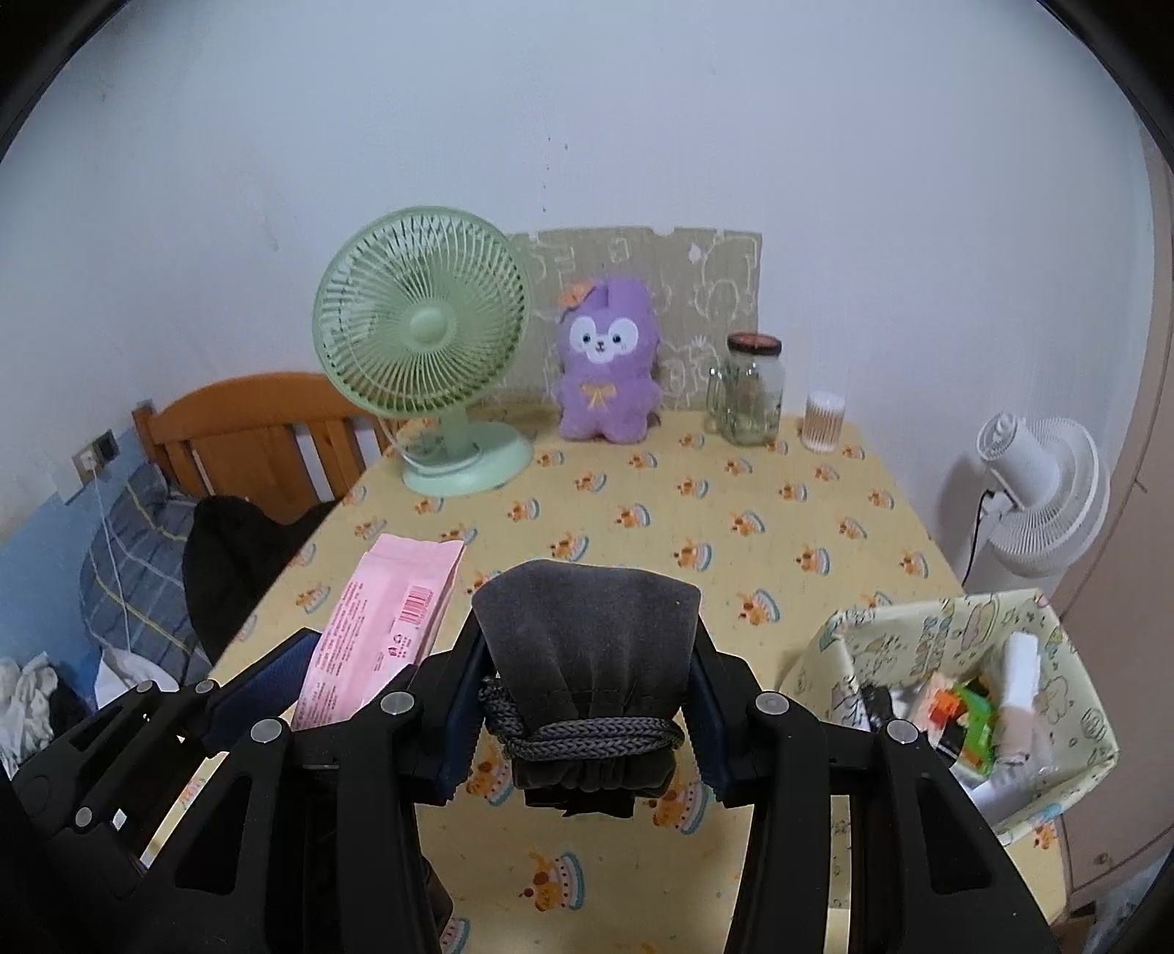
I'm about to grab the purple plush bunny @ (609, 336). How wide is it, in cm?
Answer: 12.0 cm
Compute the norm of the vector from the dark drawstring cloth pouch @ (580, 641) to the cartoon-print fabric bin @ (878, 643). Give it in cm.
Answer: 22.0 cm
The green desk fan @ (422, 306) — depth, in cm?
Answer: 36.0 cm
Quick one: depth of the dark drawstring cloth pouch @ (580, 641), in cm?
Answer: 9.4 cm
